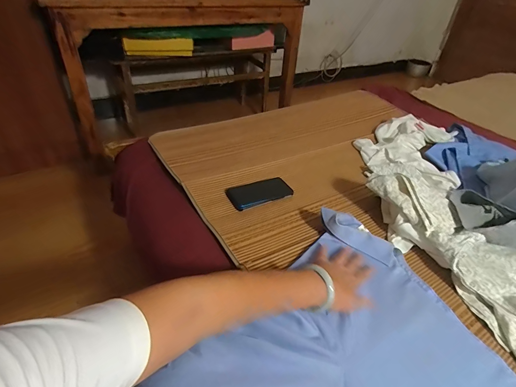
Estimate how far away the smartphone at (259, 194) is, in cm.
77.1
